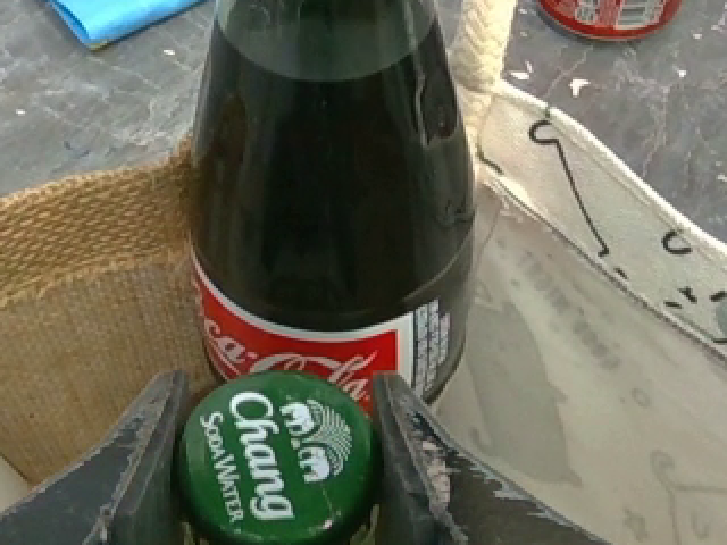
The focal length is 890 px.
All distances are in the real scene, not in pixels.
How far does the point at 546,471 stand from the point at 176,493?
170 millimetres

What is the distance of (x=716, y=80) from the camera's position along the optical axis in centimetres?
39.5

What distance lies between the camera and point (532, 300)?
0.701ft

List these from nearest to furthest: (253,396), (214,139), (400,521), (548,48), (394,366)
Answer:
(400,521), (253,396), (214,139), (394,366), (548,48)

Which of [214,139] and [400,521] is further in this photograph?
[214,139]

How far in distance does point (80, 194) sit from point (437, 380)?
0.082 meters

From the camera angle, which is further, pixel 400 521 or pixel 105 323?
pixel 105 323

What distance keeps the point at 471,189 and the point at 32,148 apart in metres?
0.266

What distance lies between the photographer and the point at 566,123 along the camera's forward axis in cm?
17.5

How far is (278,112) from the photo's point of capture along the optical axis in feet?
0.431

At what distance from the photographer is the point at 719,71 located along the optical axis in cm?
39.8

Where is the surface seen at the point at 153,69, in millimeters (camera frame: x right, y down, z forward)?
(-96, -93, 398)

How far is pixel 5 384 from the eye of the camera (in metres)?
0.203

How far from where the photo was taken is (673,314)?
178mm

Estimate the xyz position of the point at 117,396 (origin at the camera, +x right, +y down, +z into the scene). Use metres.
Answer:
(-0.063, 0.032, 0.223)

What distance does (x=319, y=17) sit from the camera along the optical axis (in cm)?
12.1

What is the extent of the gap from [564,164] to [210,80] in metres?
0.076

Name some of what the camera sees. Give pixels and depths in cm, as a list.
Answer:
- green crown cap (278,466): 11.0 cm
